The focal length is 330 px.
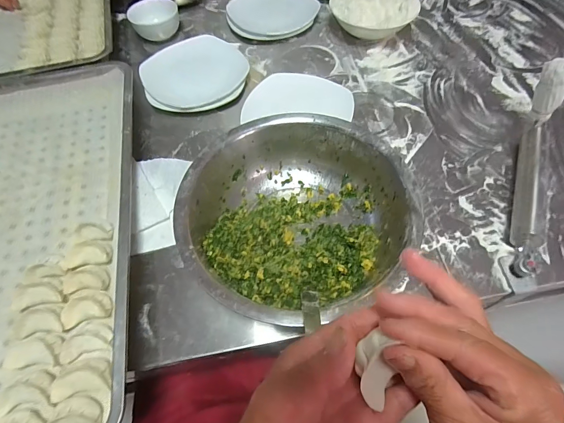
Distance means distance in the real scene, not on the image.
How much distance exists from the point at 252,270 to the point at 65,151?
0.408 m

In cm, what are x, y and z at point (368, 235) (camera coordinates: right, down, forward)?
(11.6, 3.3, 44.1)

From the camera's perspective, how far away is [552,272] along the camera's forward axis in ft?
1.367

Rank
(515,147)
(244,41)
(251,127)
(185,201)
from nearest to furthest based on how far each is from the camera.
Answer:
(185,201) < (251,127) < (515,147) < (244,41)

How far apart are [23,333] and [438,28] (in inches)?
35.19

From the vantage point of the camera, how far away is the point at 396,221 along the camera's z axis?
406mm

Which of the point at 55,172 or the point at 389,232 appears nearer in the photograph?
the point at 389,232

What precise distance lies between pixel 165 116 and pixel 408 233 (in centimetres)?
46.3

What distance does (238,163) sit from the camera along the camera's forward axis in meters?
0.478

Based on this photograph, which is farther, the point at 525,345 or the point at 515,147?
the point at 525,345

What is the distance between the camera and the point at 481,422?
6.56 inches

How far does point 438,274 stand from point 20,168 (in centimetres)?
63.5

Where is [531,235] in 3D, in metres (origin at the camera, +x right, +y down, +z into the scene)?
(0.318, 0.031, 0.411)

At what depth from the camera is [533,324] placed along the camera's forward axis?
125.2 centimetres

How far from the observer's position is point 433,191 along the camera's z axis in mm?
491

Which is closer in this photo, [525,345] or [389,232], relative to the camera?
[389,232]

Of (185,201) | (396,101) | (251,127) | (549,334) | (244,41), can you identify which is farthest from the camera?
(549,334)

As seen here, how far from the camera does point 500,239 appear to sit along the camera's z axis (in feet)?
1.459

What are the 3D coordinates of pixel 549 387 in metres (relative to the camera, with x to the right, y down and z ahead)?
(0.132, 0.087, 0.158)

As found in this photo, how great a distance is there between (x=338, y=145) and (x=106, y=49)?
1.601 ft

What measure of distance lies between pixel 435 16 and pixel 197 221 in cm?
70.5

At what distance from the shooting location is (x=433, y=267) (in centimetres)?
20.6

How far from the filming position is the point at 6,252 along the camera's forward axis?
47.1 centimetres
